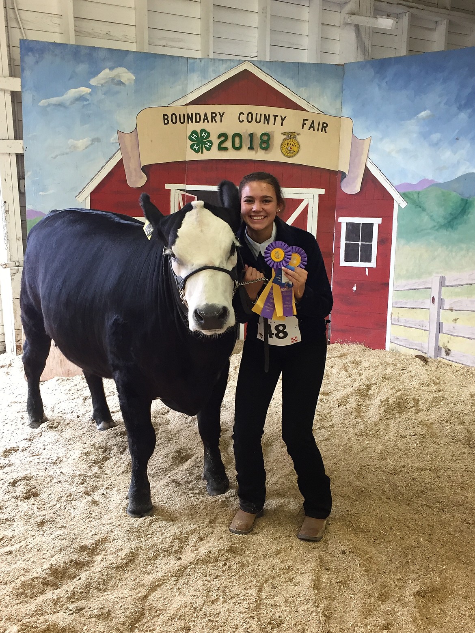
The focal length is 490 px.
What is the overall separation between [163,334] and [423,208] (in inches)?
131

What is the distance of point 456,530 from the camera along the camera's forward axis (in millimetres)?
2307

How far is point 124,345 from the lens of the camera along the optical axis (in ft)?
7.72

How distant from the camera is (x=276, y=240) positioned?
2.05m

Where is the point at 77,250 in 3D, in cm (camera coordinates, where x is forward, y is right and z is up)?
(283, -92, 38)

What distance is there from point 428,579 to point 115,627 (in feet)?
3.98

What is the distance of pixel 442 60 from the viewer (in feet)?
14.3

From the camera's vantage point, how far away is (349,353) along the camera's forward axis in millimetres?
4875

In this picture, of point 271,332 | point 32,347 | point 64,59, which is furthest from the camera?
point 64,59

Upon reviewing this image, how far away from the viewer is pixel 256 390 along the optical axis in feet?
6.97

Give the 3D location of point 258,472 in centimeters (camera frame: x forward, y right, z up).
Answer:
(225, 9, -71)

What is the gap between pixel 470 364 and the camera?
4.47 metres

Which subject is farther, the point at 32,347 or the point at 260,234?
the point at 32,347

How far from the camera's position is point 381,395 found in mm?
3889

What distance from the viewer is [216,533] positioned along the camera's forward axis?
88.3 inches

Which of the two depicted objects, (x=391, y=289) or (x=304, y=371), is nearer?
(x=304, y=371)

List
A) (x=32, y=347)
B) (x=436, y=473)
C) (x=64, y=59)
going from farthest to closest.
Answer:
(x=64, y=59)
(x=32, y=347)
(x=436, y=473)

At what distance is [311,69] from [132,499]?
4.15 meters

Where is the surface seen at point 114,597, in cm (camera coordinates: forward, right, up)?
(185, -46, -106)

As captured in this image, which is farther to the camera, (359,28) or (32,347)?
(359,28)

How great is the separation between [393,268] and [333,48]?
8.96 ft

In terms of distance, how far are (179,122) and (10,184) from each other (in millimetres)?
1659

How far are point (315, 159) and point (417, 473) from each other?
126 inches
